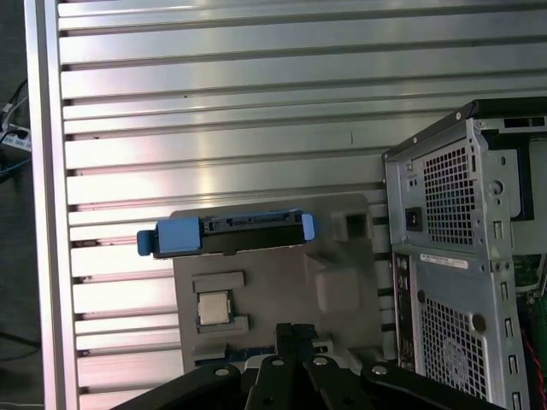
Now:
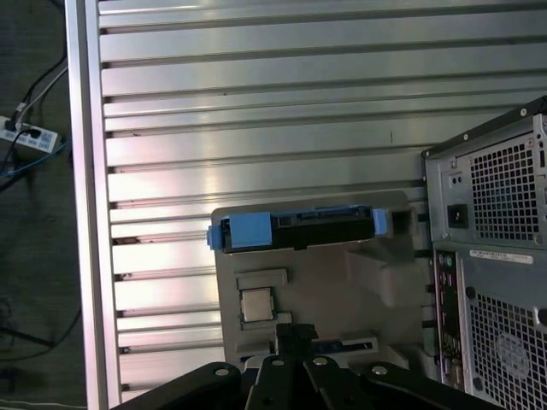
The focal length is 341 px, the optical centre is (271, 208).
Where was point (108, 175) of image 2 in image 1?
[67, 178]
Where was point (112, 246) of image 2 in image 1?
[71, 249]
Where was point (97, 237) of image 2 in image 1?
[56, 239]
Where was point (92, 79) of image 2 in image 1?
[52, 82]
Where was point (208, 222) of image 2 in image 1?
hidden
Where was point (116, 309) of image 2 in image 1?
[75, 312]
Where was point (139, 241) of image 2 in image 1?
[100, 243]
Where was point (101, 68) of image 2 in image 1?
[60, 71]
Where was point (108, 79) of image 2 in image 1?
[68, 81]
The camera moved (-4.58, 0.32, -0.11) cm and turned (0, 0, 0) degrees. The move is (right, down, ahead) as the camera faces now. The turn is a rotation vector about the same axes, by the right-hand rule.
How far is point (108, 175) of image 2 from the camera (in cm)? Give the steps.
Match in image 1: (67, 178)
Lens distortion: small
Corrected for the turn = (67, 178) rotated by (0, 0, 0) degrees = (67, 178)
Disparity in x = 67 - 108 = -41 px
Pixels from centre = 67 - 271 = -204 px
Depth = (focal length * move right - pixels from centre * move ahead) / disparity = (341 * (-4.58) - (-204) * (-0.11)) / (-41) = (-1561.78 - 22.44) / (-41) = -1584.22 / (-41) = 38.6 cm
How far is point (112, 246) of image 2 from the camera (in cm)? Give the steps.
Match in image 1: (71, 249)
Lens distortion: small
Corrected for the turn = (71, 249) rotated by (0, 0, 0) degrees = (71, 249)
Disparity in x = 71 - 112 = -41 px
Pixels from centre = 71 - 271 = -200 px
Depth = (focal length * move right - pixels from centre * move ahead) / disparity = (341 * (-4.58) - (-200) * (-0.11)) / (-41) = (-1561.78 - 22) / (-41) = -1583.78 / (-41) = 38.6 cm
